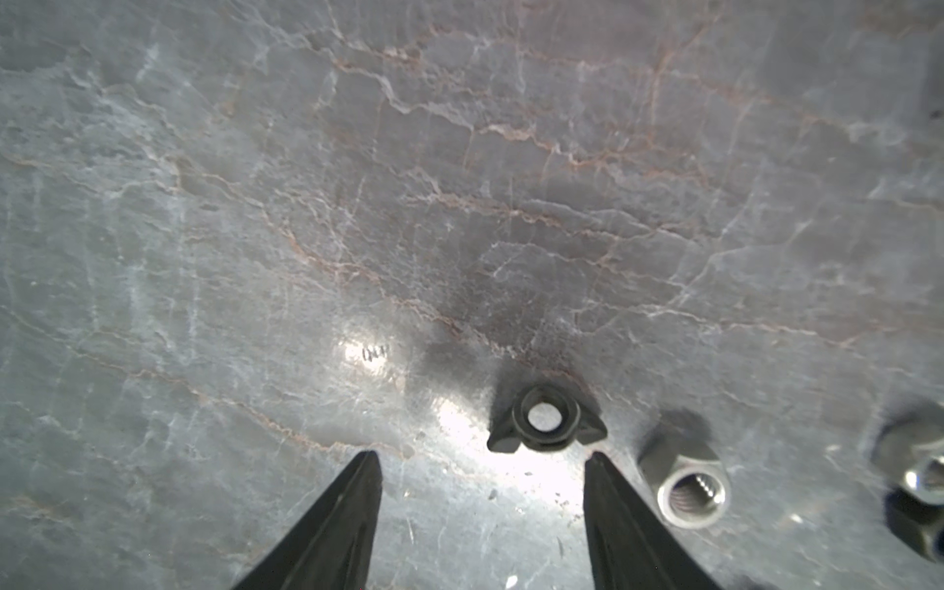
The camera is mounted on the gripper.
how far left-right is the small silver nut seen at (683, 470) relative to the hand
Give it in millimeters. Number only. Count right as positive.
65

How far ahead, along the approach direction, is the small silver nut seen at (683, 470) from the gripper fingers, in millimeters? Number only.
6

